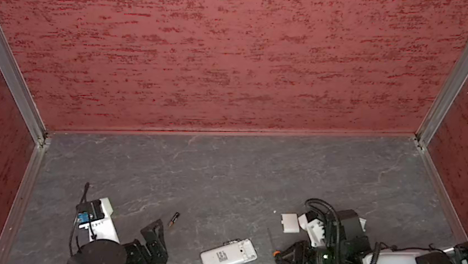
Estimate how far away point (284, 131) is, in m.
1.270
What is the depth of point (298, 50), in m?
1.040
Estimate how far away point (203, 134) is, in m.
1.261
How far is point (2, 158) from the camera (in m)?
1.073
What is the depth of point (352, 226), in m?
0.789
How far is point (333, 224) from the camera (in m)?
0.810
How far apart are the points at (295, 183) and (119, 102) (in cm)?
56.1
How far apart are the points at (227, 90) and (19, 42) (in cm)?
55.7
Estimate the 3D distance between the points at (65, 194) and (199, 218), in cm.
37.4
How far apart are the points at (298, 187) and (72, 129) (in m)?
0.723
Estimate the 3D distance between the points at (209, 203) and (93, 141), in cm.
41.9
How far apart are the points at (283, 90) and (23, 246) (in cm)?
80.5
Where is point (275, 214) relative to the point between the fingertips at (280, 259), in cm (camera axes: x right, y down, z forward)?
0.5, -9.8, 10.1
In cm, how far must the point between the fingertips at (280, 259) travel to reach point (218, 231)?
17.1
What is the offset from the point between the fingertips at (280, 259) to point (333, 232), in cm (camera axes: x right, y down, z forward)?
8.5, -8.6, -14.1
